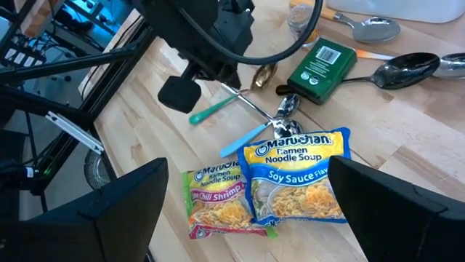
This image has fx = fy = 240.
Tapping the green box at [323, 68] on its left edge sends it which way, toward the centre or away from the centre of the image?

away from the centre

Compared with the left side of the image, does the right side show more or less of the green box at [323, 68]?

more

